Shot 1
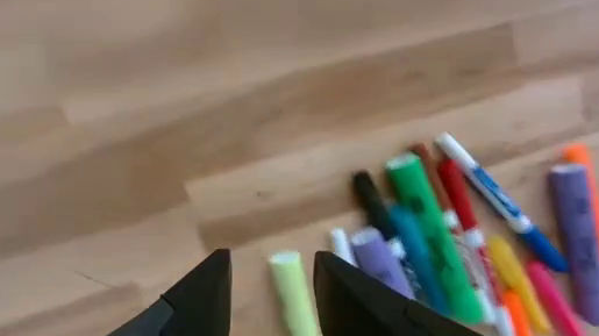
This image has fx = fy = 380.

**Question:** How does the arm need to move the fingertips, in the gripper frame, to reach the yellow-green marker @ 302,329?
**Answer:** Move the gripper 0.9 inches right, 3.5 inches down and 3.3 inches forward.

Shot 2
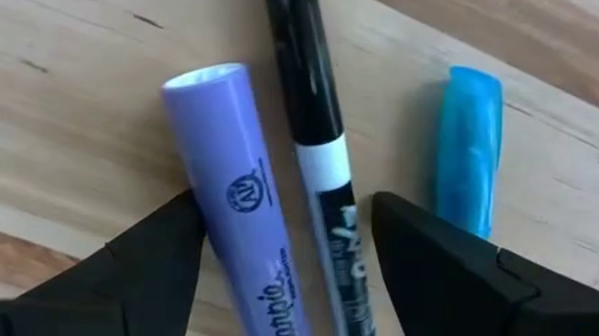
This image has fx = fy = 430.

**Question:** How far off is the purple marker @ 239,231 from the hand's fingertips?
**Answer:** 0.9 inches from the fingertips.

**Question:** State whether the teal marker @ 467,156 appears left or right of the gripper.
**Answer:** Right, judging by the image.

